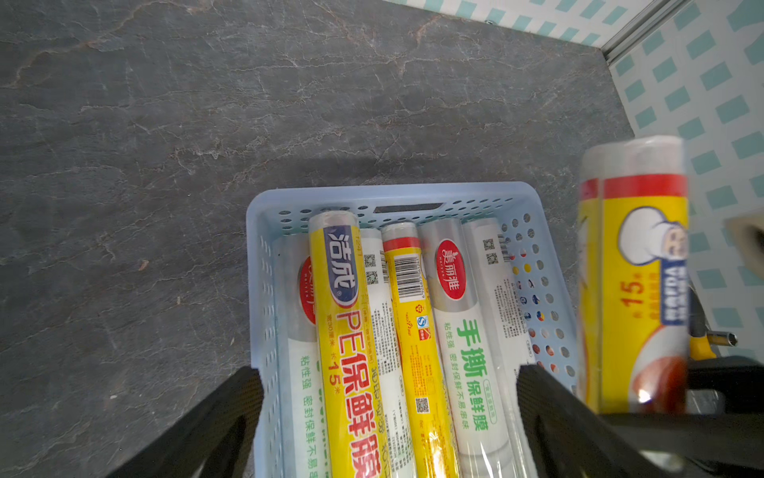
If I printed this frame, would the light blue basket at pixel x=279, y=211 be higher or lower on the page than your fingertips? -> higher
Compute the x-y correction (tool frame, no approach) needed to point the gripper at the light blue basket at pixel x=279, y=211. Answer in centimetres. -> left: 7.4, up: 1.5
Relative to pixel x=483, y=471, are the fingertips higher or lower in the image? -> higher
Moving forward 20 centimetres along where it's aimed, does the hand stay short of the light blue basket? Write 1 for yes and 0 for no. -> 0
